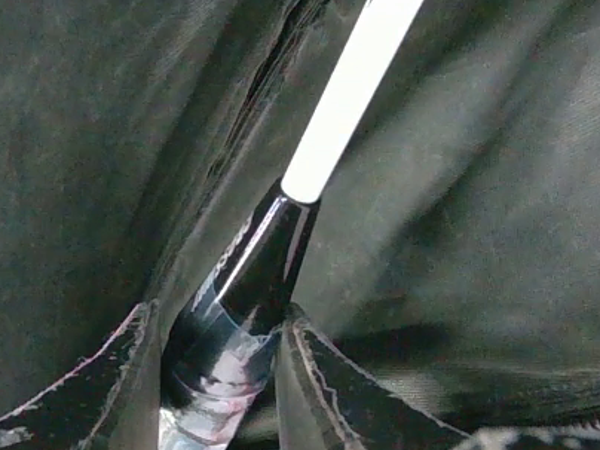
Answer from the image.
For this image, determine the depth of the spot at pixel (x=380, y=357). 22.9 centimeters
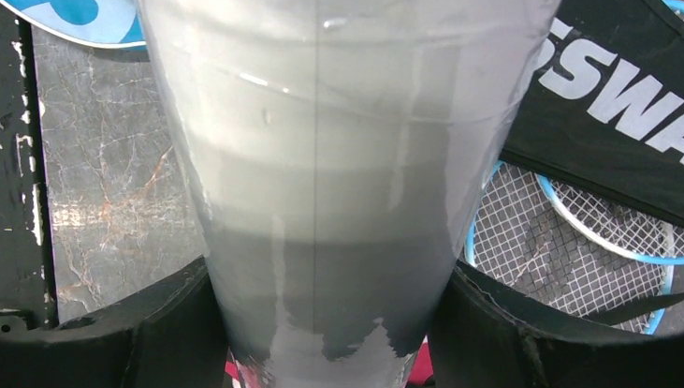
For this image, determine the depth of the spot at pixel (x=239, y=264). 8.2 centimeters
